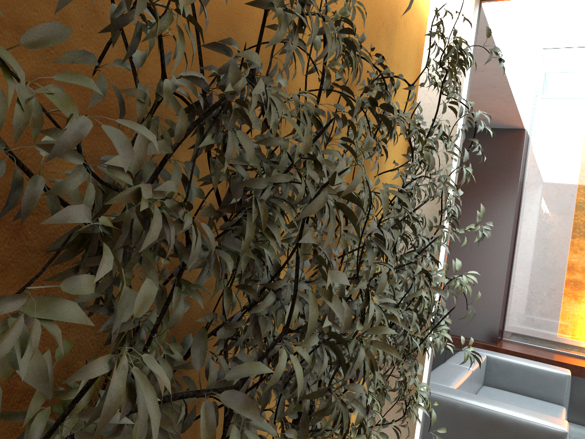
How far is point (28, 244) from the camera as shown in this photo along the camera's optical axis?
0.95 m

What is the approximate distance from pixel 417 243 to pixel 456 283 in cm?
36

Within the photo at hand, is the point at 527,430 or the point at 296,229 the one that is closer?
the point at 296,229

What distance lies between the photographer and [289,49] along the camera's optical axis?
1136 mm

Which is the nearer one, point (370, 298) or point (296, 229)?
point (370, 298)

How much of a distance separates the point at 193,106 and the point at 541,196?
5754 mm

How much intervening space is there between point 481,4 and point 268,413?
2.50 meters

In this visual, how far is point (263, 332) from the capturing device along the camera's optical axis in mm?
1156

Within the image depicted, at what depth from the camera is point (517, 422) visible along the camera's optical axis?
293 cm

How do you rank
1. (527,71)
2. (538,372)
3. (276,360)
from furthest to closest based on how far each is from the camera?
(527,71) > (538,372) > (276,360)

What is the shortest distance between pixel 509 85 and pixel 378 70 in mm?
3154

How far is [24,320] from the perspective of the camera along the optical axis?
0.53 meters

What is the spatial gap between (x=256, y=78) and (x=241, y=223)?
0.31 meters

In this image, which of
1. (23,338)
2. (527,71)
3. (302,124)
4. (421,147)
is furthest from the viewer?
(527,71)

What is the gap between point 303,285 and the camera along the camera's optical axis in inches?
47.1

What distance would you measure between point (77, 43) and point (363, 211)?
2.13 feet

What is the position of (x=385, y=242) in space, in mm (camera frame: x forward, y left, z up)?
(1186, -217, -54)

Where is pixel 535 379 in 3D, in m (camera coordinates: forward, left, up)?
(4.44, -2.13, -1.41)

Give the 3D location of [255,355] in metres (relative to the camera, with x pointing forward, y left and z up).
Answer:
(1.21, 0.09, -0.32)

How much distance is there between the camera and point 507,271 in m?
5.55

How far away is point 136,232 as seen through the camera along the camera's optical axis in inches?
33.0

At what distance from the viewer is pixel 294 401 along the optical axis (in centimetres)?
116

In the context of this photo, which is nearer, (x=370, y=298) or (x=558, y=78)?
(x=370, y=298)
